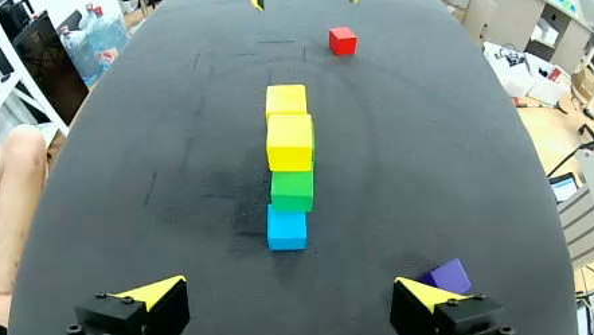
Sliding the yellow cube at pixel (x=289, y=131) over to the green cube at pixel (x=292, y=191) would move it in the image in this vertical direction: down.
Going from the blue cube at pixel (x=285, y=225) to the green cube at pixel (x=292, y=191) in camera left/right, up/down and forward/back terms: 0.5 centimetres right, 2.7 centimetres up and 1.7 centimetres back.
